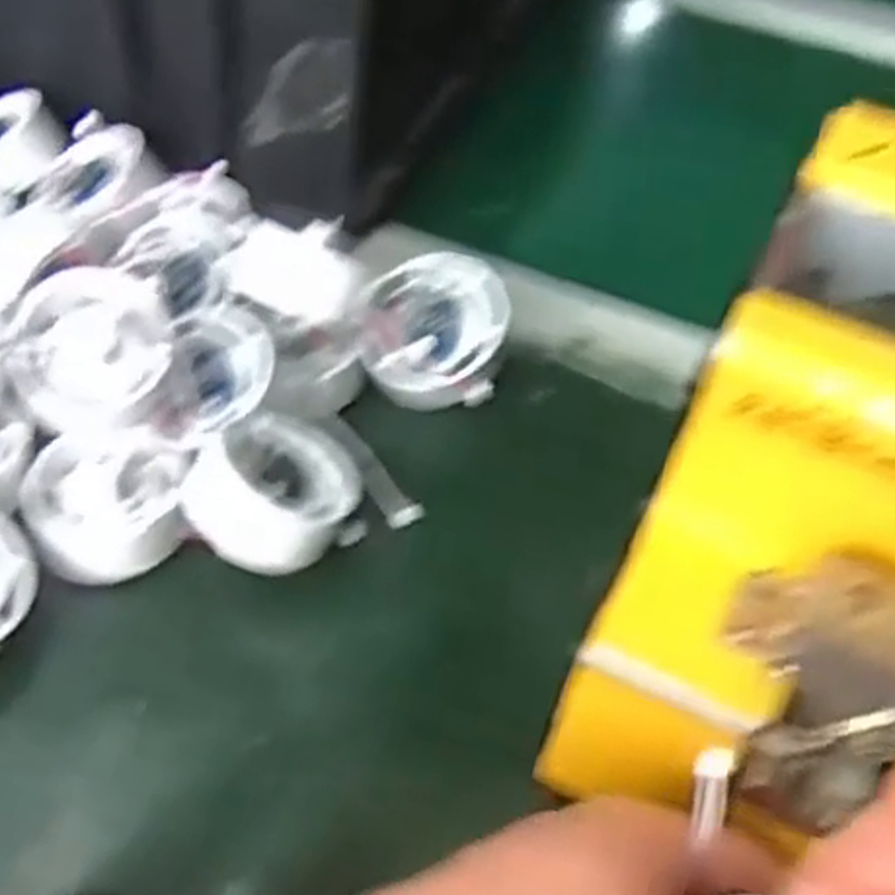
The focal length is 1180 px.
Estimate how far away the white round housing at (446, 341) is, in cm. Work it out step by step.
Edge pixels: (436, 250), (436, 411)
Physical size ≈ 6.4 cm
Apparent size = 411 - 250 = 161 px
Depth = focal length × physical size / apparent size = 1180 × 6.4 / 161 = 46.9 cm
